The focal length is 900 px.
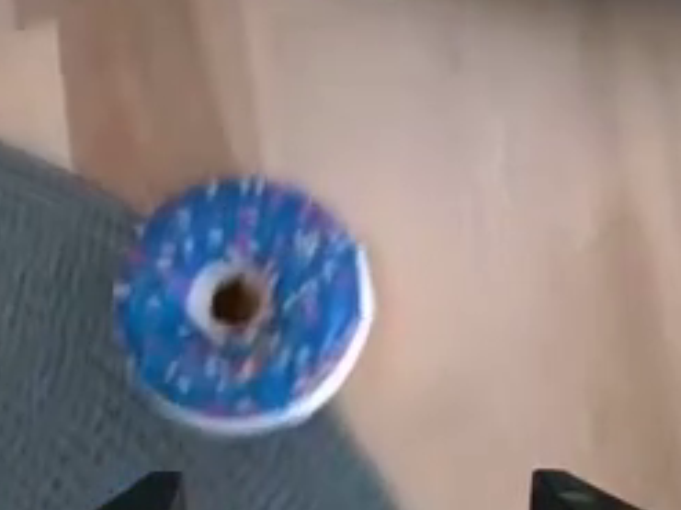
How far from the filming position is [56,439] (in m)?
0.19

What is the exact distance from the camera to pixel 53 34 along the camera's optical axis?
8.10 inches

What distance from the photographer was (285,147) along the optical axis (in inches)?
7.42

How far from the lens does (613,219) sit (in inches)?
6.74

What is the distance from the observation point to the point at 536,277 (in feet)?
0.57

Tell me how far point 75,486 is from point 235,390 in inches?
2.01

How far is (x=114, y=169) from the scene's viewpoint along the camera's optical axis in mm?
198

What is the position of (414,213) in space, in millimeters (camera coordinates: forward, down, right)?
(180, -8, 14)

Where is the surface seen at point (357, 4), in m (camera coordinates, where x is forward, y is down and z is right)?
(0.189, -0.050, 0.003)

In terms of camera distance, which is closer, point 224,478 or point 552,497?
point 552,497

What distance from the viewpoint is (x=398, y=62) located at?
0.18m

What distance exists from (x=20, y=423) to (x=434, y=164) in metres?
0.10

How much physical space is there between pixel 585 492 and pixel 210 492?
10.2 cm

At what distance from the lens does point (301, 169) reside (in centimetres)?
18.7

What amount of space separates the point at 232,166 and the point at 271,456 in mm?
61

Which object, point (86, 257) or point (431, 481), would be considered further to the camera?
point (86, 257)

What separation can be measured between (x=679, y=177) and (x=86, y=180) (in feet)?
0.40

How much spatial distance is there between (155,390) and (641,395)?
90mm

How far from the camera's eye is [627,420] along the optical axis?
0.17 m

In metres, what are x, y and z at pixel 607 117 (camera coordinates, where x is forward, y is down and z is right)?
(0.174, -0.025, 0.049)

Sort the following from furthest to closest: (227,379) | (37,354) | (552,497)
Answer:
(37,354) → (227,379) → (552,497)

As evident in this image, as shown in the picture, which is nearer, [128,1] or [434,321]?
[434,321]

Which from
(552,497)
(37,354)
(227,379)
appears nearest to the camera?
(552,497)
